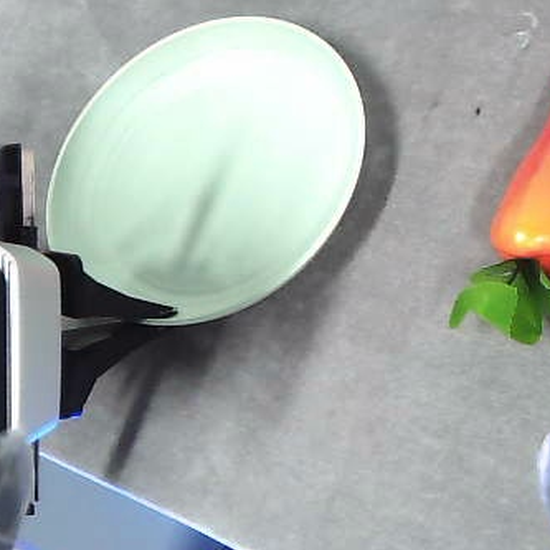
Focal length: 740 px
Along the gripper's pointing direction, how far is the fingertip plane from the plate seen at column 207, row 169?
335 mm

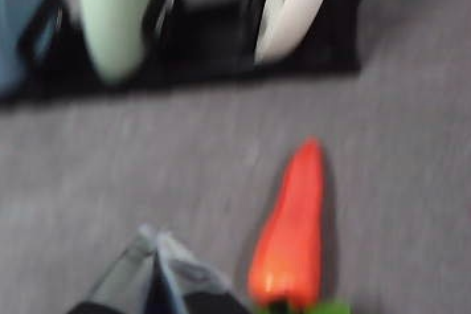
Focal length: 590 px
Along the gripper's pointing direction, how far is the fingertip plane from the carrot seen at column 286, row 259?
182 mm

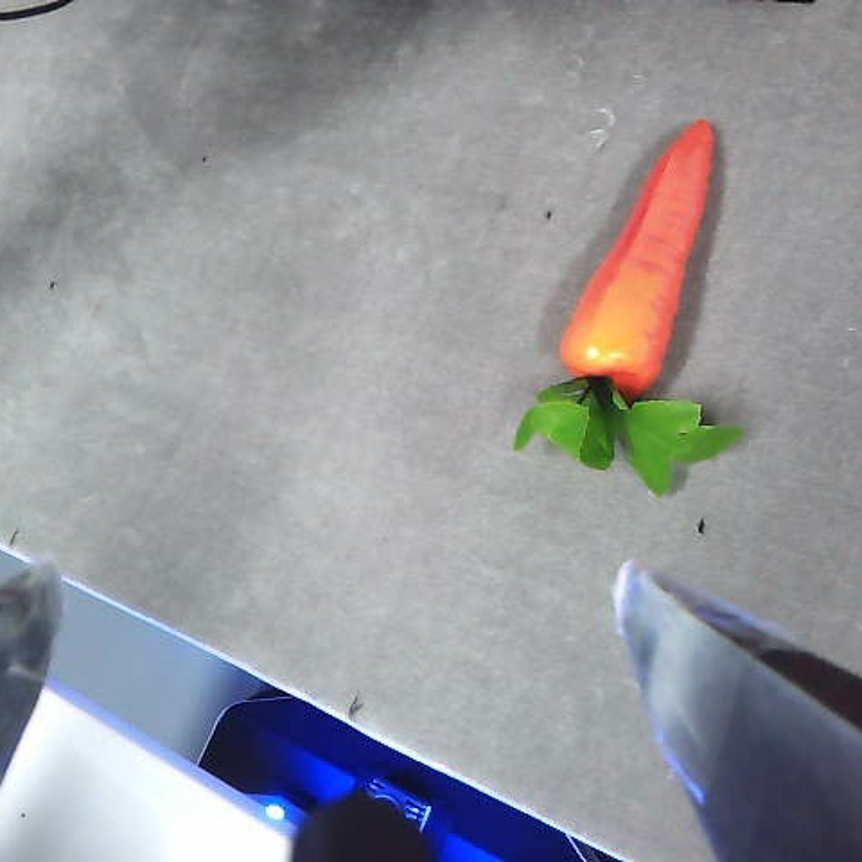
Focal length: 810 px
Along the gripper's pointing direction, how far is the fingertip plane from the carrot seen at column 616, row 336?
203 mm

